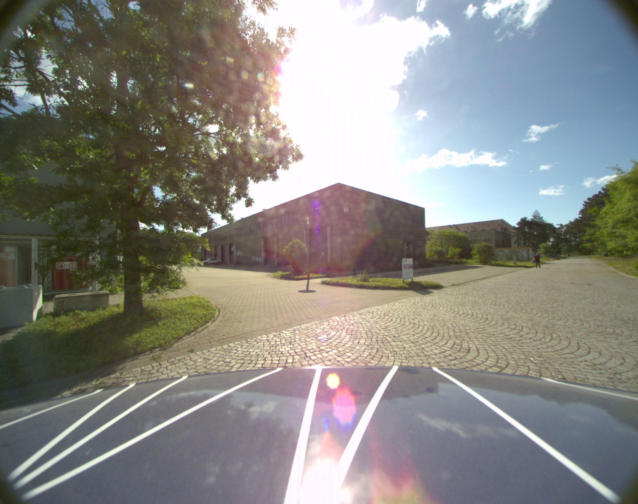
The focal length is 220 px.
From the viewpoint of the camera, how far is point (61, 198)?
5.38 m

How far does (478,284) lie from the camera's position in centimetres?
1234

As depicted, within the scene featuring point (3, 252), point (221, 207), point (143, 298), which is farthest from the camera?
point (3, 252)

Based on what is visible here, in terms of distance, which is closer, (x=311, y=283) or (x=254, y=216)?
(x=311, y=283)

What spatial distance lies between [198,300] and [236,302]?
1.19 metres

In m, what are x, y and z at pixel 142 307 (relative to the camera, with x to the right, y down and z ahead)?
(-4.47, 1.33, 5.62)

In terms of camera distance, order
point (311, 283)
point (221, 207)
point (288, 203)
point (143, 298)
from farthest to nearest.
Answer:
point (288, 203), point (311, 283), point (143, 298), point (221, 207)

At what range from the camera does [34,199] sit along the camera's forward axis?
5.41 meters

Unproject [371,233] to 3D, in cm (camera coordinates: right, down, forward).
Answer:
(710, -286, 3098)

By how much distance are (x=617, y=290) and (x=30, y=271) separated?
23361mm

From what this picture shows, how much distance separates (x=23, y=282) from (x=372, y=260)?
2886 centimetres

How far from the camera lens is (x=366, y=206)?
3042 cm

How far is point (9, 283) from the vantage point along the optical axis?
24.8ft

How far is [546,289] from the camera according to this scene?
412 inches

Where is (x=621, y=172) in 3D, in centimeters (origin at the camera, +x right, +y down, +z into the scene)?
(2231, -604, 1659)

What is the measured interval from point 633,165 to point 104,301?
3129 cm

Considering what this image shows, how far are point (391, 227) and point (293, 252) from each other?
21238 mm

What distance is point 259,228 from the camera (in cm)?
4362

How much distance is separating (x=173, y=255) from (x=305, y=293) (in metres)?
5.51

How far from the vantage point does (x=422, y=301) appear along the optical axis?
799 cm

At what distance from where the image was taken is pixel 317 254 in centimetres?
3075

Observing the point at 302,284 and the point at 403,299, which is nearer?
the point at 403,299

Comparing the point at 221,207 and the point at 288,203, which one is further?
the point at 288,203
